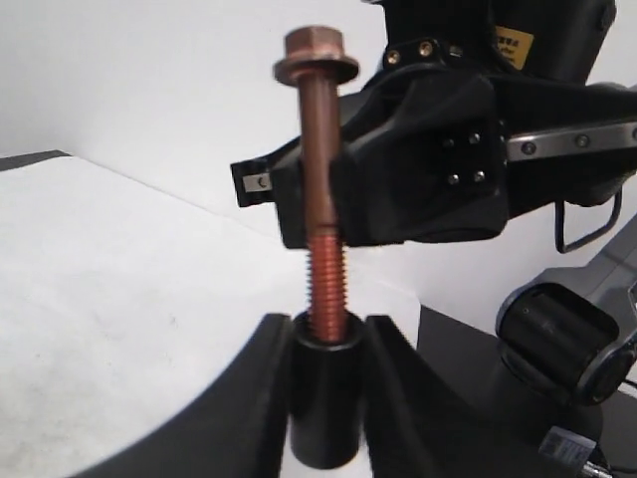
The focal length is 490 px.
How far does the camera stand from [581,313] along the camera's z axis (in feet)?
1.390

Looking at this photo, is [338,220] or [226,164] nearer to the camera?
[338,220]

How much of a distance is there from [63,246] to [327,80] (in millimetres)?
517

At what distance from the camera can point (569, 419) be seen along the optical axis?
1.375 ft

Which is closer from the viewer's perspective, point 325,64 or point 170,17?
point 325,64

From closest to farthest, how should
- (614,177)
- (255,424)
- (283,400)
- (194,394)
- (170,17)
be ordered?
(255,424) → (283,400) → (614,177) → (194,394) → (170,17)

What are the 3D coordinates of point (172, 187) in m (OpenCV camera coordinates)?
(-0.224, -0.046, 0.752)

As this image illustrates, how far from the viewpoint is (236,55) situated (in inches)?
25.84

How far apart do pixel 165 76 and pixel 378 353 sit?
677 millimetres

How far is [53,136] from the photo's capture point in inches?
30.29

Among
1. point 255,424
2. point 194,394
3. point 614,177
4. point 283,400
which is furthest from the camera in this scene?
point 194,394

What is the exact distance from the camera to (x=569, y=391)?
0.412m

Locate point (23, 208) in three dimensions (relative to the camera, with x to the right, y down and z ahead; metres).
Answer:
(-0.351, -0.011, 0.590)

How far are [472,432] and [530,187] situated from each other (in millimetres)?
117

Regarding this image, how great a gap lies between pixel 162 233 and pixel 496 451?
0.628 metres

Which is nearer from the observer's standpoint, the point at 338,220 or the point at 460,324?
the point at 338,220

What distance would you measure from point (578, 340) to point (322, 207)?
1.262ft

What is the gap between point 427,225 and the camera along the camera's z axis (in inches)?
5.14

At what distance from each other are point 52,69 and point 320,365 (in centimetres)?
77.9

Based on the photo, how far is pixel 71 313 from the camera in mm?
446

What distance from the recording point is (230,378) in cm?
8.5

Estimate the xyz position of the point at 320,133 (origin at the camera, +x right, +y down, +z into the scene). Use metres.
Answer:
(0.000, -0.019, 0.112)

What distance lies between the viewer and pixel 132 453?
63mm
